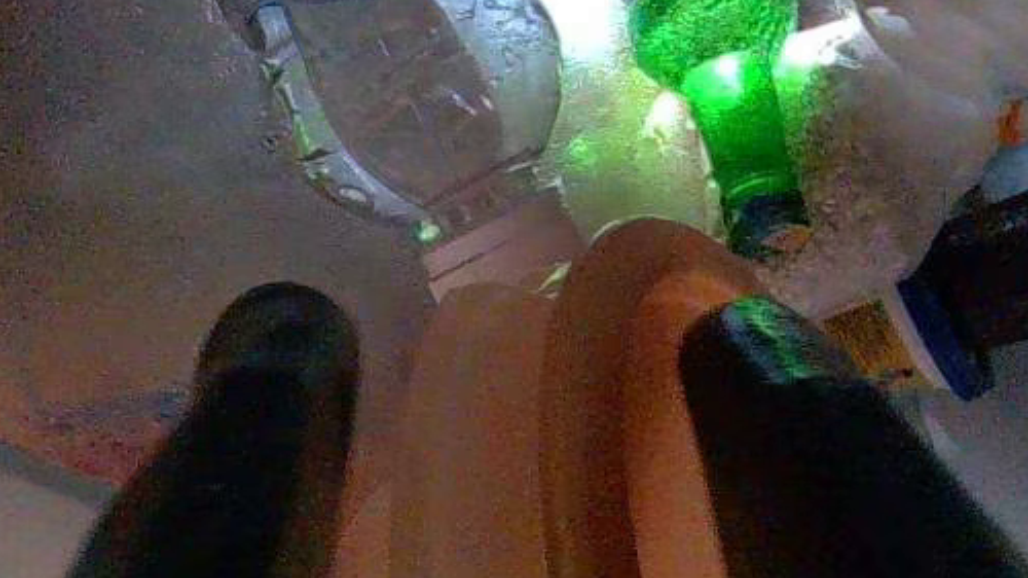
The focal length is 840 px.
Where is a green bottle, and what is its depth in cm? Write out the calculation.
Location: (728, 91)
Opposite edges: (721, 55), (767, 256)
Span in the image = √((767 − 721)² + (256 − 55)²) = 206 px
Physical span ≈ 7.8 cm
Depth = focal length × physical span ÷ span in the image = 840 × 7.8 ÷ 206 = 31.8 cm
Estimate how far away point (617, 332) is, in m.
0.104
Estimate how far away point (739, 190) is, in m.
0.301
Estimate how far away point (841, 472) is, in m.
0.067
